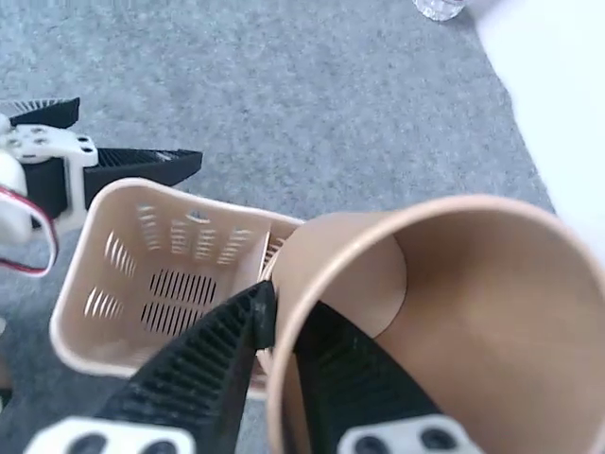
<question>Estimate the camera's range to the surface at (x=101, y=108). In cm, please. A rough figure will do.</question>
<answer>37cm</answer>
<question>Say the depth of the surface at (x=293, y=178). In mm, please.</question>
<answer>408mm</answer>
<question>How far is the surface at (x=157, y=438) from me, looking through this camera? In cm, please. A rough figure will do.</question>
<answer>7cm</answer>
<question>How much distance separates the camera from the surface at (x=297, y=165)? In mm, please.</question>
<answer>412mm</answer>
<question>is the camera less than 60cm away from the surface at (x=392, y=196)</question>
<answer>yes</answer>
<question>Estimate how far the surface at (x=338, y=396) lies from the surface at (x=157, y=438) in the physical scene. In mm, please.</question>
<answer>36mm</answer>
